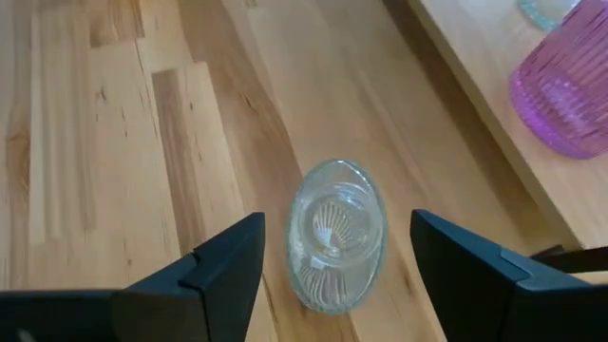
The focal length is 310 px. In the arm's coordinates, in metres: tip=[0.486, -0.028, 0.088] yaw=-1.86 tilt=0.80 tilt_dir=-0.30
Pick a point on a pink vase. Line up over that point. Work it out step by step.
Pink vase: pixel (570, 95)
Spot straight below the gripper: (335, 234)
Gap right in the image: about 0.124 m
Gap up in the image: about 0.073 m
Image right, in the arm's axes = (cos(yaw), sin(yaw)) = (cos(-1.86), sin(-1.86)) = (-0.285, -0.958)
Image up, in the arm's axes = (-sin(yaw), cos(yaw)) = (0.958, -0.285)
Move = gap right * image right + gap up * image up = 0.124 * (-0.285, -0.958) + 0.073 * (0.958, -0.285) = (0.035, -0.140) m
Goal = tip + move = (0.486, -0.028) + (0.035, -0.140) = (0.521, -0.168) m
Distance to move = sqrt(0.035^2 + (-0.140)^2) = 0.144 m
Lined up already (within 0.02 m)? 0.144 >= 0.02, so no
